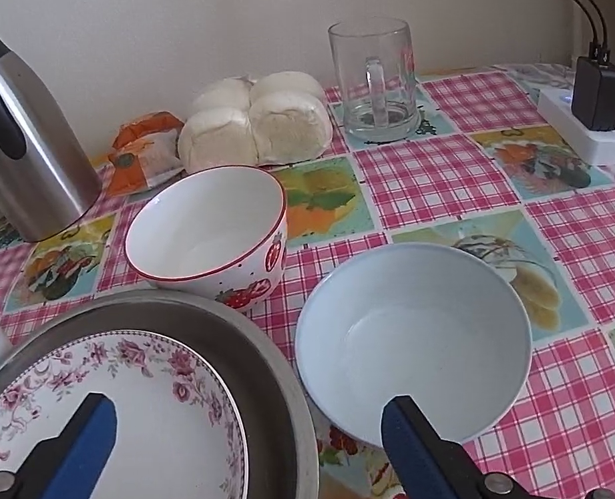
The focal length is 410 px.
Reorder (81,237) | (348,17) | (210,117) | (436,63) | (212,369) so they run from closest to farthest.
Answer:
1. (212,369)
2. (210,117)
3. (81,237)
4. (348,17)
5. (436,63)

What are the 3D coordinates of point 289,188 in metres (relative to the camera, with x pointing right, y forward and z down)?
(-0.016, 0.369, -0.055)

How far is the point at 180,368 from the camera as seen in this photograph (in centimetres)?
19.8

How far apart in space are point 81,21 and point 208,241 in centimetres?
40.1

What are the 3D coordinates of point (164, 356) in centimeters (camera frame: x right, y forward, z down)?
(-7.5, 20.4, 5.7)

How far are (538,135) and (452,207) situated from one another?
17.4 cm

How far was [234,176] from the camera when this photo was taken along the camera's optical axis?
0.301m

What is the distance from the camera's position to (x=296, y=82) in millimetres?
391

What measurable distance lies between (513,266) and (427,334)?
4.03 inches

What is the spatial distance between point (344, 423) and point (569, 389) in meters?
0.145

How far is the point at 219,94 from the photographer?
0.401 m

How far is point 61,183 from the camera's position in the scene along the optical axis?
39.9 cm

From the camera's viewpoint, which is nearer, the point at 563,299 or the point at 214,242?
the point at 563,299

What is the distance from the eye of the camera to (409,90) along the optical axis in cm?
38.2

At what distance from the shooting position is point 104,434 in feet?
0.301

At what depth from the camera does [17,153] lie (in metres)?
0.309

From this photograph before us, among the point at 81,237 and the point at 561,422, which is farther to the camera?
the point at 81,237
